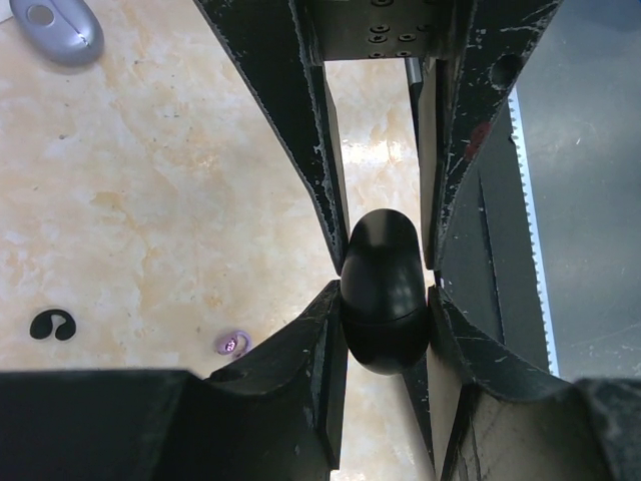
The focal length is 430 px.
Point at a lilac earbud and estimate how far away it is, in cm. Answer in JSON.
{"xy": [229, 346], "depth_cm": 35.2}
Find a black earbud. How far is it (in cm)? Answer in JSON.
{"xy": [43, 321], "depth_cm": 31.1}
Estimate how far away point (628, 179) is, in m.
0.542
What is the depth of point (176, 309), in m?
0.350
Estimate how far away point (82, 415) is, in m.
0.032
